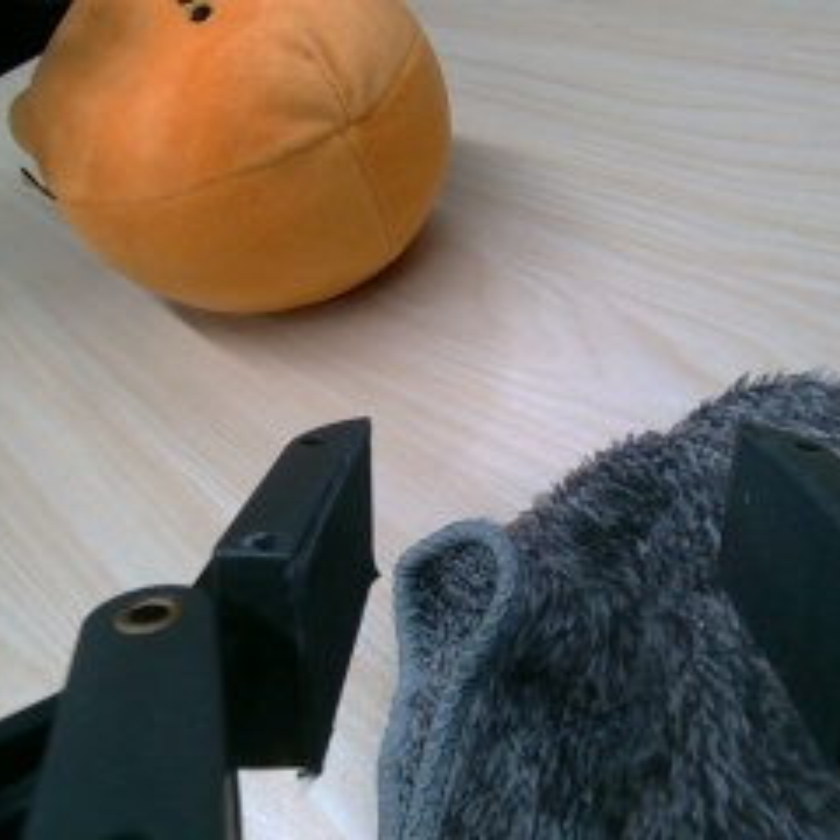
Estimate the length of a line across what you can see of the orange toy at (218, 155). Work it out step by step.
Actual span ≈ 12.5 cm
Endpoints: (29, 155), (446, 155)
Span in the image = 446 - 29 = 417 px
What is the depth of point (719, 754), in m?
0.097
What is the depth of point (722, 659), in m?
0.110
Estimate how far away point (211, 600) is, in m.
0.068
